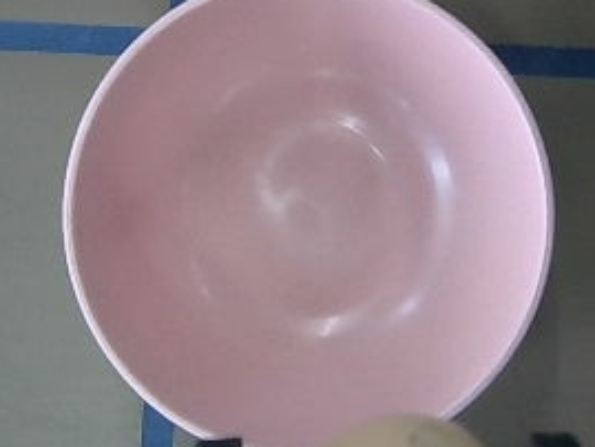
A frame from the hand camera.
measured depth of the point at column 273, row 324:
0.331 m.
distance from the point at column 220, row 47 to the point at column 450, row 204:
0.088 m.
the point at column 220, row 47 distance from viewpoint:
0.300 m.
true distance the point at column 441, row 251 to the point at column 478, row 122:
0.044 m.
